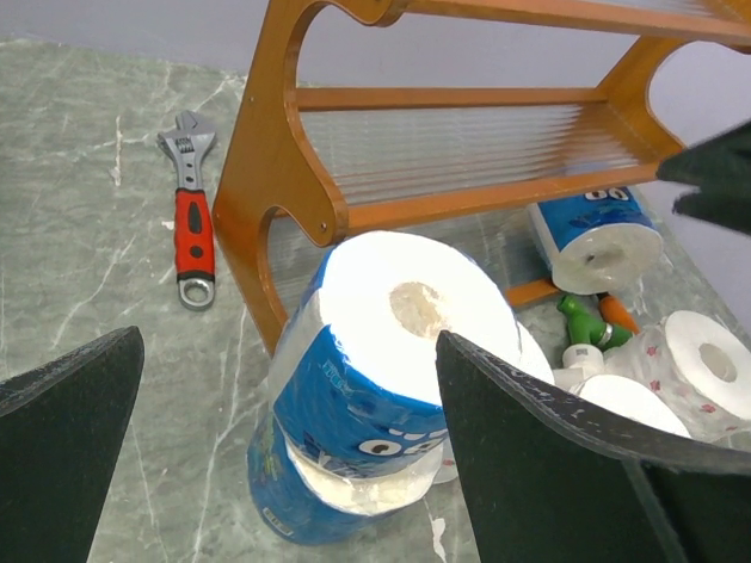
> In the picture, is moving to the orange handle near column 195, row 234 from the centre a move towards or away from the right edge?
Away from.
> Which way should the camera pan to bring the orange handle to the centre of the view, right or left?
Left.
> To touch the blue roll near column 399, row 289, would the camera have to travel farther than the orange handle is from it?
No.
